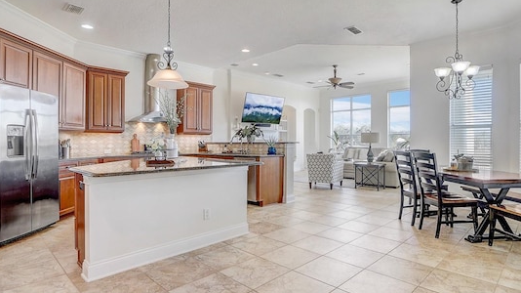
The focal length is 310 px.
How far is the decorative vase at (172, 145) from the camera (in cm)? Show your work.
Edges: (170, 134), (172, 158)
True size ~ 39.6 cm
Apparent size = sqrt((172 - 170)**2 + (158 - 134)**2) = 24 px
Depth = focal length * true size / apparent size = 310 * 39.6 / 24 = 511.5 cm
